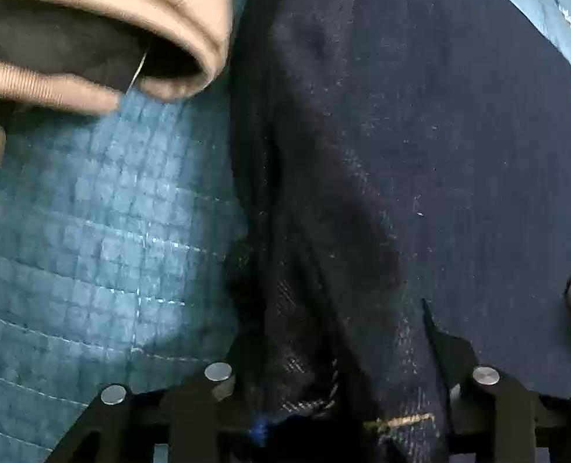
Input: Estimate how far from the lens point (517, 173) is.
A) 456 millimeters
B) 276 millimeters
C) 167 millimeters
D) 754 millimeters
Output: C
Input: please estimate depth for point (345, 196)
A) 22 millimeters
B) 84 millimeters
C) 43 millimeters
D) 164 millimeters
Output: B
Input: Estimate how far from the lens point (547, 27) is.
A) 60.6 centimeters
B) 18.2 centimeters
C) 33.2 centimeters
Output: C
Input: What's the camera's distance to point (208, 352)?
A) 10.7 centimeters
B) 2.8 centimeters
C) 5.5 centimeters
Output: A
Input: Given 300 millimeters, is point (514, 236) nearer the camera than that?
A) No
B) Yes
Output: B
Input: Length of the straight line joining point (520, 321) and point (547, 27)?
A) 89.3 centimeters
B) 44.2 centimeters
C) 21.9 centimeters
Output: B
